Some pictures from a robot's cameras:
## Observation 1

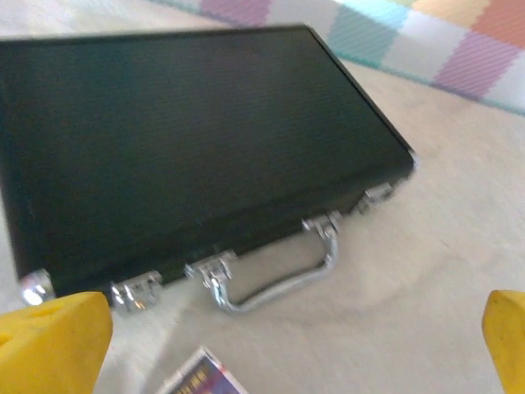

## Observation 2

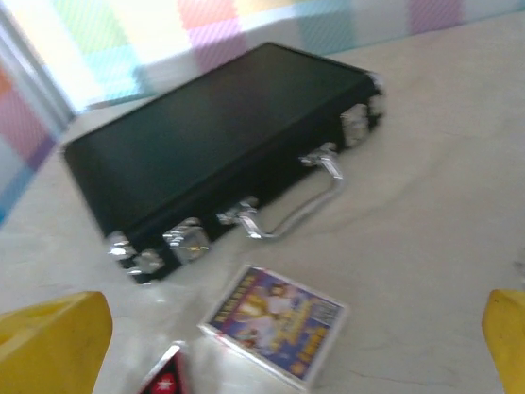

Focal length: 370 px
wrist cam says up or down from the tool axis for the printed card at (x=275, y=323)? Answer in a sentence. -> In image space, the end effector points at the printed card at (x=275, y=323) after moving down.
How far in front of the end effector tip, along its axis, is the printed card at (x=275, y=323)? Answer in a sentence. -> Looking down the gripper's axis, the fingertips are behind the printed card at (x=275, y=323) by 11.1 cm.
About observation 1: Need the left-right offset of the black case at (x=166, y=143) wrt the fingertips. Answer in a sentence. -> Seen from the wrist camera, the black case at (x=166, y=143) is offset from the fingertips by 8.6 cm to the left.
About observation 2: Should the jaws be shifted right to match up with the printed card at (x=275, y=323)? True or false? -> False
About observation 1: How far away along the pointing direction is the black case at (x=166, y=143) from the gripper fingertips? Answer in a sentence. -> The approach-axis offset between the TCP and the black case at (x=166, y=143) is 16.8 cm.
